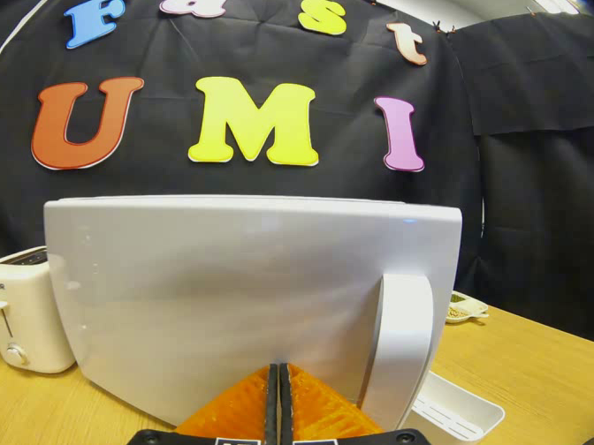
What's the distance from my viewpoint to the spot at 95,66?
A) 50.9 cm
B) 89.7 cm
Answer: A) 50.9 cm
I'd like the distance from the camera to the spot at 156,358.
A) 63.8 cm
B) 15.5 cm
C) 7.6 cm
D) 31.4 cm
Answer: B) 15.5 cm
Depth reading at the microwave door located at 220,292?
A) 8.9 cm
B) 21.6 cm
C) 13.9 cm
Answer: C) 13.9 cm
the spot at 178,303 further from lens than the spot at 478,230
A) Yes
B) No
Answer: B) No
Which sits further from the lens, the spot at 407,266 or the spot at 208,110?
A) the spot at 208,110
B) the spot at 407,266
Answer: A) the spot at 208,110
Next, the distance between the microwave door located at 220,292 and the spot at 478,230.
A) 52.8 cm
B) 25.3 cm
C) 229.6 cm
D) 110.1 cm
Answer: D) 110.1 cm
